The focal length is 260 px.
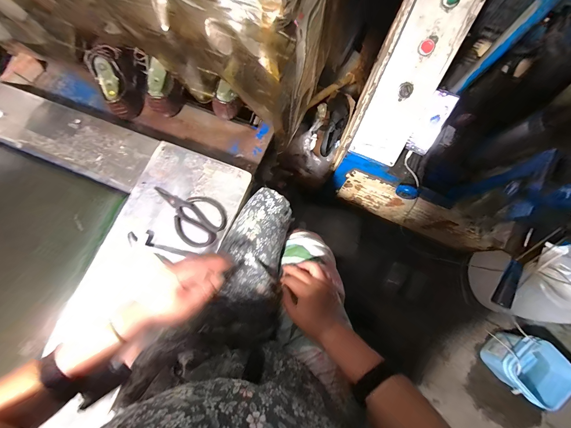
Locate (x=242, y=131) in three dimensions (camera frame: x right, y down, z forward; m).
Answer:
(-0.109, -0.209, 0.657)

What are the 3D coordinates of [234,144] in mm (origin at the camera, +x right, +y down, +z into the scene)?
(-128, -174, 653)

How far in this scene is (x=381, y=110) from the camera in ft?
2.14

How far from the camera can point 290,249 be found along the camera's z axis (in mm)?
531

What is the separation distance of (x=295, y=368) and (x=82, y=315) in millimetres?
409

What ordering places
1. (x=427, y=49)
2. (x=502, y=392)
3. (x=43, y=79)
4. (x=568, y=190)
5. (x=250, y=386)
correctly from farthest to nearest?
(x=502, y=392), (x=43, y=79), (x=427, y=49), (x=568, y=190), (x=250, y=386)

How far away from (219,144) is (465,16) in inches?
23.56

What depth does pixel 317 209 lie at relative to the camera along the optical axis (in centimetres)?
112.4

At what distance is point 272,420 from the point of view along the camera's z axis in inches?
10.43

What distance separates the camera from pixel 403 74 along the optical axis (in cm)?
60.7

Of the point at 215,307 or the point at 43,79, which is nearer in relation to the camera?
the point at 215,307

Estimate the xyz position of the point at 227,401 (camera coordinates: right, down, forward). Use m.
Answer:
(-0.064, 0.206, 0.284)

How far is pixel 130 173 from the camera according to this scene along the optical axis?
22.41 inches

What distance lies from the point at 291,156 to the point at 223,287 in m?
0.67

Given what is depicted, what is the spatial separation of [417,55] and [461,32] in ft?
0.28

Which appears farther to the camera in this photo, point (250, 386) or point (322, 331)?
point (322, 331)

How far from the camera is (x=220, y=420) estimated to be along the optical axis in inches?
9.81

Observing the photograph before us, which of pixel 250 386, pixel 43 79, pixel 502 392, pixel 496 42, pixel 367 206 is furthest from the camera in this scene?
pixel 502 392

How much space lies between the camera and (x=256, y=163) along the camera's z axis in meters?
0.64

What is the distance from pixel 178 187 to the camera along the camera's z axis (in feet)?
1.79

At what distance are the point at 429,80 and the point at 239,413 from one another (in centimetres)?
72.0

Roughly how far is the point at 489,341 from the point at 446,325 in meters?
0.22

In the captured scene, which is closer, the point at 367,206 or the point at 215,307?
the point at 215,307
